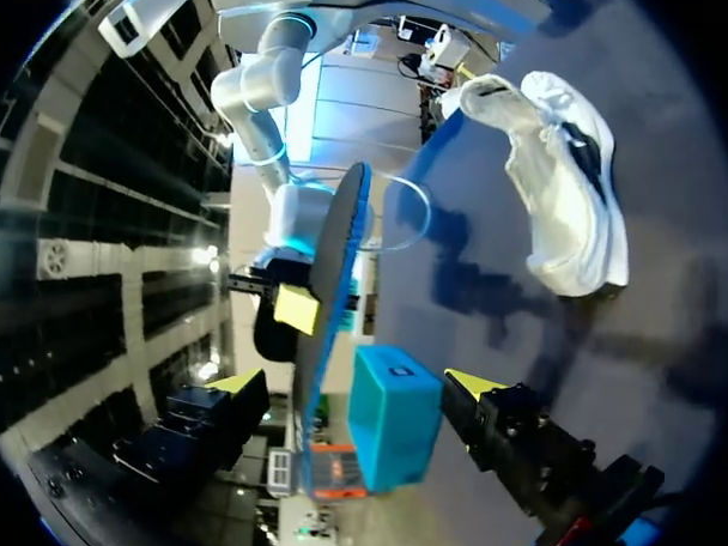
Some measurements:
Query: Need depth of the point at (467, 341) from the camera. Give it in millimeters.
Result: 442 mm
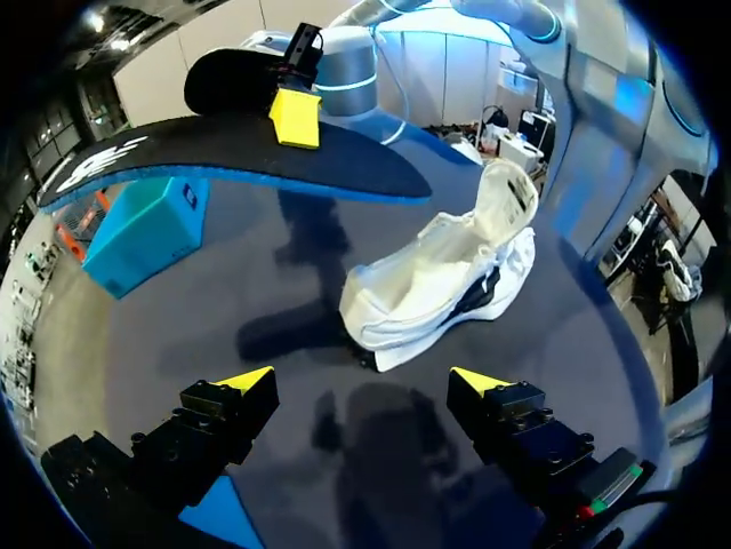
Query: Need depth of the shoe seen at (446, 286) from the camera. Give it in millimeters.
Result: 211 mm
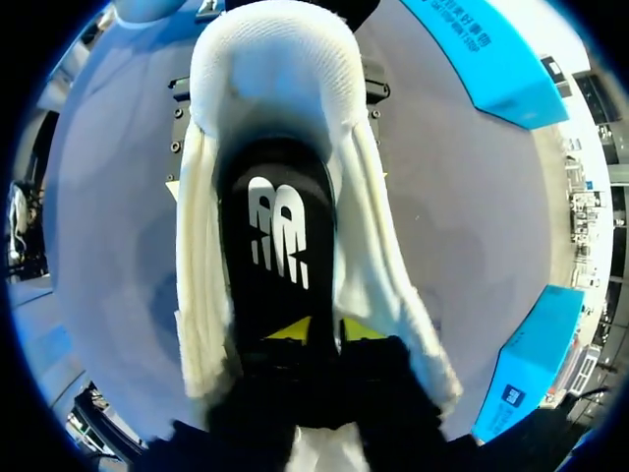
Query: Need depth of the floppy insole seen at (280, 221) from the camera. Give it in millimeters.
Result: 104 mm
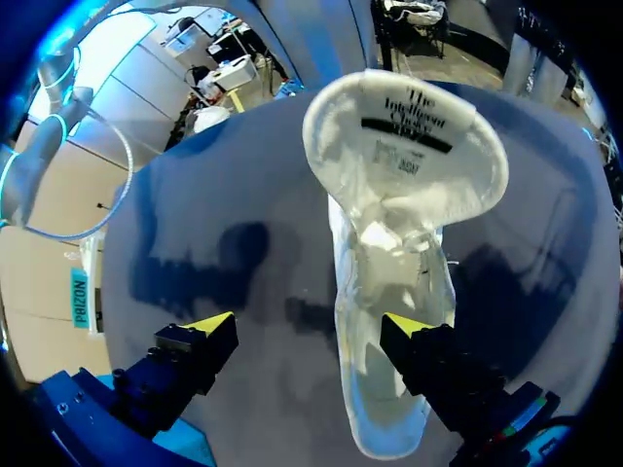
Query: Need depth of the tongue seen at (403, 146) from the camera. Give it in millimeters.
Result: 67 mm
